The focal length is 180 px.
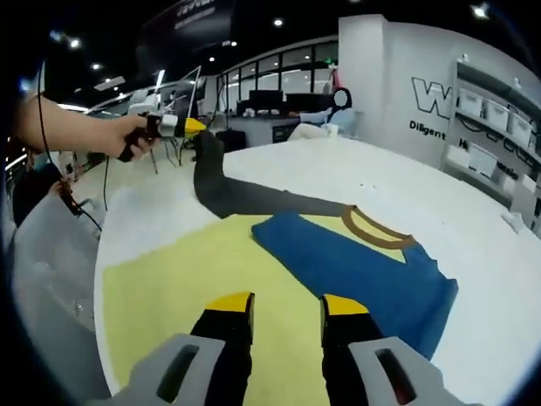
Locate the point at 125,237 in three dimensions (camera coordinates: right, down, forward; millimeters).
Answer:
(-275, 60, 264)

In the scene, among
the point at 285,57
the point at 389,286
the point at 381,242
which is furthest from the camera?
the point at 285,57

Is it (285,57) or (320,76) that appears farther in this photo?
(285,57)

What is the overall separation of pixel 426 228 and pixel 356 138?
6.667ft

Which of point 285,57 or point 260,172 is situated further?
point 285,57

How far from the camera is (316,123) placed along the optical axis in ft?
7.080

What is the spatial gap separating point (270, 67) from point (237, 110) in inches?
97.57

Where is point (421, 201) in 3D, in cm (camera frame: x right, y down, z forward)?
(37.6, -0.9, 35.1)

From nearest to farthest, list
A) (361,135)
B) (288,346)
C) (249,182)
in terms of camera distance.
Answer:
(288,346)
(249,182)
(361,135)

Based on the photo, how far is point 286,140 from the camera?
88.71 inches

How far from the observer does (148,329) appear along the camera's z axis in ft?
0.432

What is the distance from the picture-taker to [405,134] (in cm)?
185.9

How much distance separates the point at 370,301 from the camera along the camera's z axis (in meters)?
0.159

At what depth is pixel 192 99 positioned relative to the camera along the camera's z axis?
575 mm

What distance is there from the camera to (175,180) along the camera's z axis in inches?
18.76

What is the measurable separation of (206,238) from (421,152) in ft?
8.653

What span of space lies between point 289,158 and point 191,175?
0.315m

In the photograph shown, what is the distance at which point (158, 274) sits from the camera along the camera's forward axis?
0.201 m

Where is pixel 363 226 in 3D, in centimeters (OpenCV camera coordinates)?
(15.2, 3.8, 27.4)

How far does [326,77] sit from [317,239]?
382.9cm

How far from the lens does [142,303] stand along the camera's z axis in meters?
0.159

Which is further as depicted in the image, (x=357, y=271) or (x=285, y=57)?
(x=285, y=57)

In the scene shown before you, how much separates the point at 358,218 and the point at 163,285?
315 millimetres
